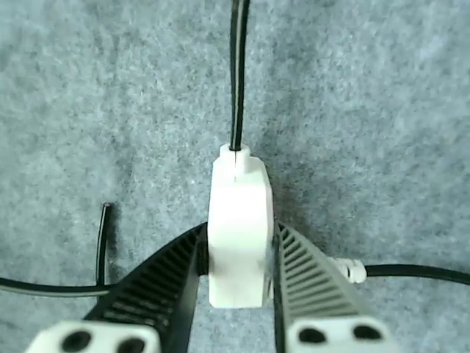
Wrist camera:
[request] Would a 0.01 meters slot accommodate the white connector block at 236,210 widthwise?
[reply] no
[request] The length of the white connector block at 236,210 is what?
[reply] 5.7 centimeters
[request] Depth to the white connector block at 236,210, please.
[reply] 11.0 centimeters
